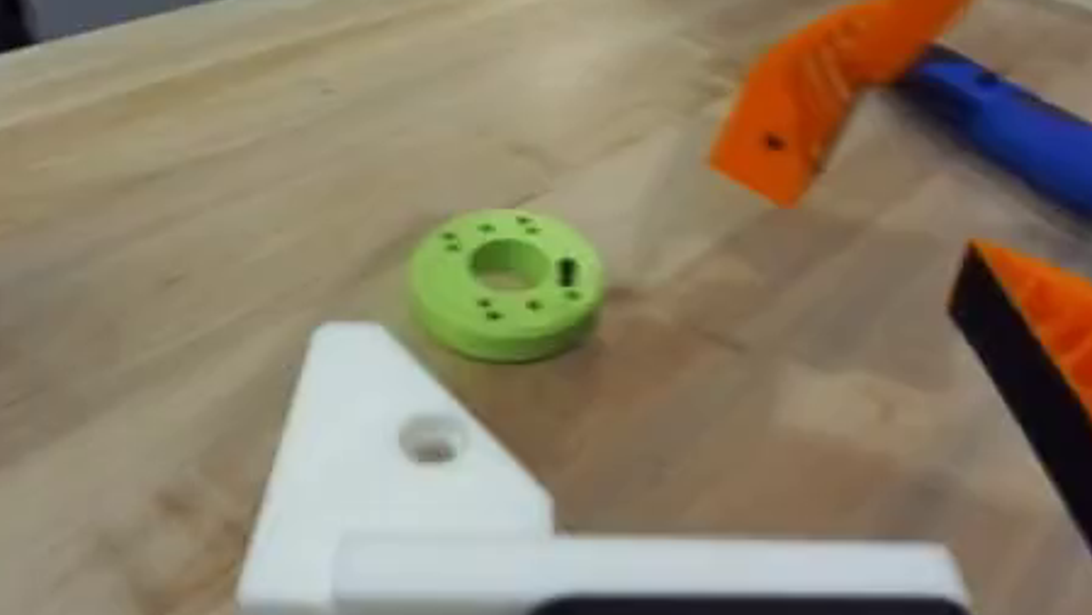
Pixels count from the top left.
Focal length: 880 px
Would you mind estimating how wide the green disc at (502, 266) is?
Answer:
8.5 cm
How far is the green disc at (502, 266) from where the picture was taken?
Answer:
42.7 cm
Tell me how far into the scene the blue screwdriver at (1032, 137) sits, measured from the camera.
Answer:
51.9 cm
